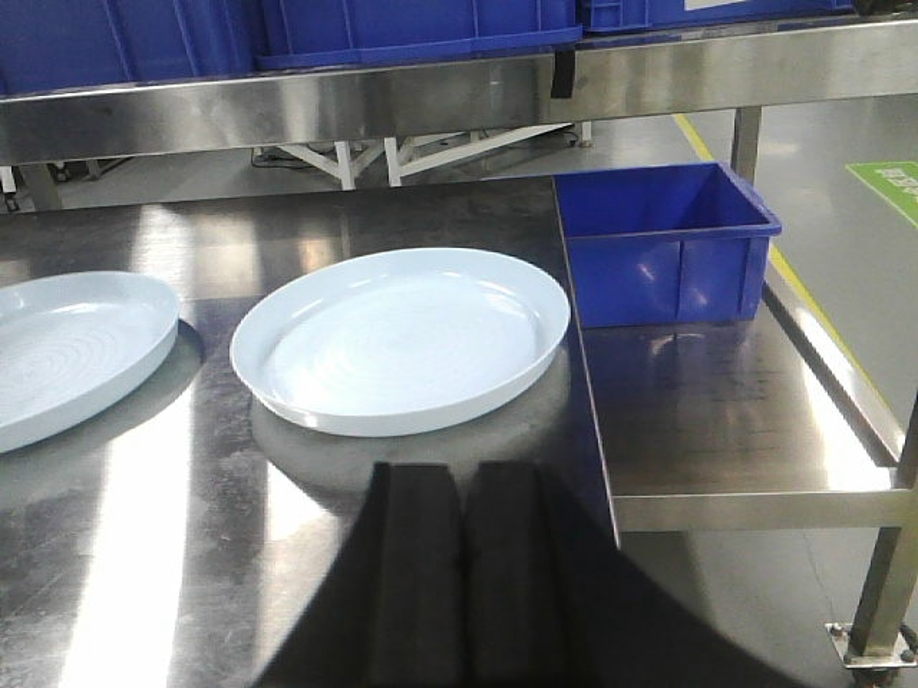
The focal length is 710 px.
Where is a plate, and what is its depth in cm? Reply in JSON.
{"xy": [412, 340], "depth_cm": 40.0}
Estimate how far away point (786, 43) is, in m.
0.553
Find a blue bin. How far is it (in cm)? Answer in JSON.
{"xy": [667, 242], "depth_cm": 110.4}
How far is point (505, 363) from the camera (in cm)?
36.9
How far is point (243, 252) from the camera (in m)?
0.546
